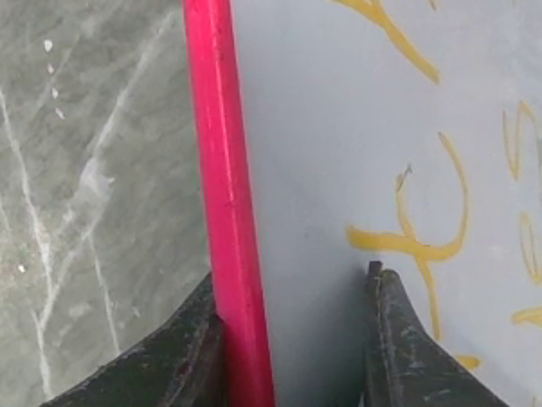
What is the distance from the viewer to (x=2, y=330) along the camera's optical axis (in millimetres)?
331

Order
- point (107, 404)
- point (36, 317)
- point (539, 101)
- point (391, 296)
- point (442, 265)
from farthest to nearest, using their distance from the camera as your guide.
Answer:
point (36, 317)
point (539, 101)
point (442, 265)
point (391, 296)
point (107, 404)

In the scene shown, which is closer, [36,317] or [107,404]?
[107,404]

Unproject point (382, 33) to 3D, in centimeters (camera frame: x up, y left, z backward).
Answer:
(3.6, -2.4, -16.4)

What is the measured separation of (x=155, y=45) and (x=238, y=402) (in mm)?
263

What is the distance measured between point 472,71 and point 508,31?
57 millimetres

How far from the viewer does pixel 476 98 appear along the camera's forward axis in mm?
222

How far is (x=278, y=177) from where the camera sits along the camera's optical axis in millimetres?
120

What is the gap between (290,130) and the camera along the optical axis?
12.5cm

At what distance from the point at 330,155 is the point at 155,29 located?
23.2cm

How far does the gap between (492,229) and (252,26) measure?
129mm

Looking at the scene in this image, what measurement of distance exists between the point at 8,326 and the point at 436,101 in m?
0.219

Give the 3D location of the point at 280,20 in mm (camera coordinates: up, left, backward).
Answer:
(30, -2, -126)

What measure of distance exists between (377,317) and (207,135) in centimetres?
3.6

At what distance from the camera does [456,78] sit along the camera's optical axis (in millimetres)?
208

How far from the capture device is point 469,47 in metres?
0.223

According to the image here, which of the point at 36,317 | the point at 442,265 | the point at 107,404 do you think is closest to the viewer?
the point at 107,404

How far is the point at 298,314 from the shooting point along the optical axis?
11.8cm

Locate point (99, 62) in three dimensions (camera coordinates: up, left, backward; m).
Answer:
(0.061, 0.073, -0.344)

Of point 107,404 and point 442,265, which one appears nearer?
point 107,404

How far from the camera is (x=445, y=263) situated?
0.183 meters

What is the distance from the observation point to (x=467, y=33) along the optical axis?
222 mm

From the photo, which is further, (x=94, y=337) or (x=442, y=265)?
(x=94, y=337)
